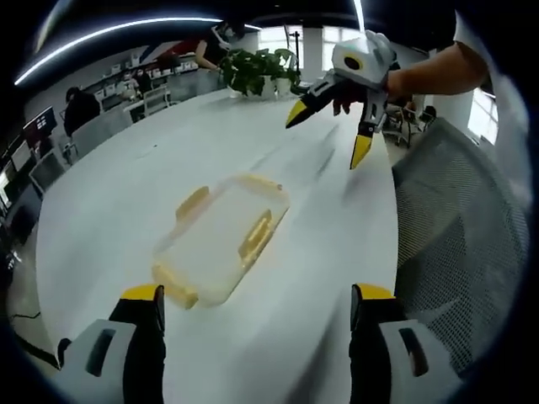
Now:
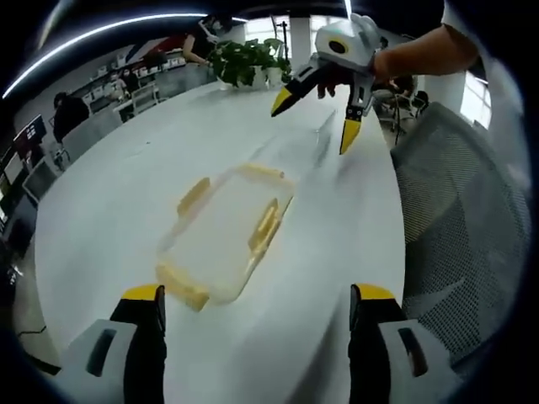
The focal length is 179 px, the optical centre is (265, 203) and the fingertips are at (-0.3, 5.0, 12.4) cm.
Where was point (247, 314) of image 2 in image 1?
[238, 316]
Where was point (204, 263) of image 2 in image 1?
[197, 267]
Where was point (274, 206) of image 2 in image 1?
[267, 217]
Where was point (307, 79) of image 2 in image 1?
[323, 94]
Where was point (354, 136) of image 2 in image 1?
[365, 152]
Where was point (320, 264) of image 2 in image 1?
[310, 275]
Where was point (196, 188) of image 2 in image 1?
[195, 195]
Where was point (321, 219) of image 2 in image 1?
[314, 231]
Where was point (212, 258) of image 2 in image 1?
[205, 263]
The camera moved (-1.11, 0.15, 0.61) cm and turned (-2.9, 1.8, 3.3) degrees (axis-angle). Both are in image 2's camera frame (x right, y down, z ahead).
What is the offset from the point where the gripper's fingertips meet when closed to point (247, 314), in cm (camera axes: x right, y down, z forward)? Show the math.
Same point in image 1: (238, 316)
Lens distortion: too large to triangulate
Depth by eye ≈ 13.1 cm
Right of the camera ≈ -1.6 cm
Down from the camera ≈ 9.5 cm
From the fingertips = (right, down, depth) − fingertips = (-1.6, 9.5, 13.1) − (-0.3, 5.0, 12.4) = (-1.3, 4.5, 0.7) cm
Is that point where the fingertips would close? no
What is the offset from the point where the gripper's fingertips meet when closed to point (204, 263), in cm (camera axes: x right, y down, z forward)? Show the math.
Same point in image 1: (197, 267)
Lens distortion: small
With the camera's turn undone = (197, 267) rotated by (2.9, -1.8, -3.3) degrees = (195, 262)
Disparity in x = 195 − 204 = -9 px, too small to triangulate
Depth by eye ≈ 16.5 cm
Right of the camera ≈ -6.2 cm
Down from the camera ≈ 6.0 cm
From the fingertips = (right, down, depth) − fingertips = (-6.2, 6.0, 16.5) − (-0.3, 5.0, 12.4) = (-5.9, 1.0, 4.1) cm
Is that point where the fingertips would close? no
